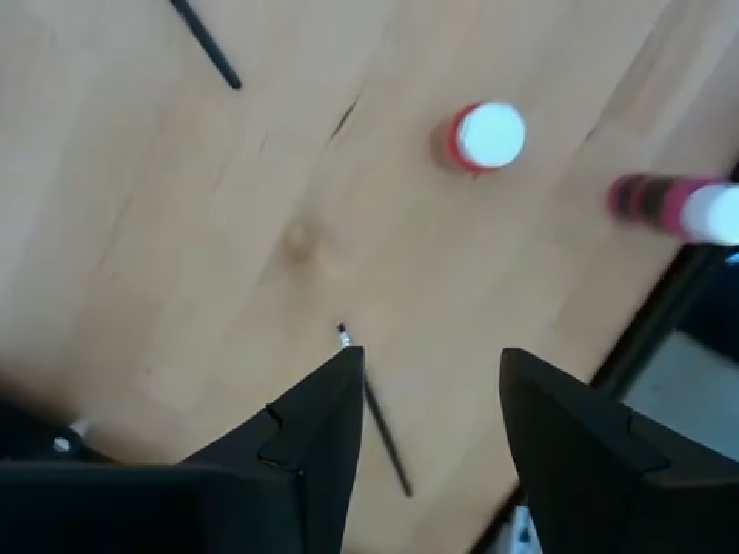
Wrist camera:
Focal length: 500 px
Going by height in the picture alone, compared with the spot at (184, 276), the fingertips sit lower.
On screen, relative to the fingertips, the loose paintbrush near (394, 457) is lower.
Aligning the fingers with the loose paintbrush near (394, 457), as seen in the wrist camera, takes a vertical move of 0.19 m down.
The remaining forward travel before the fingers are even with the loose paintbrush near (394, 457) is 0.20 m.
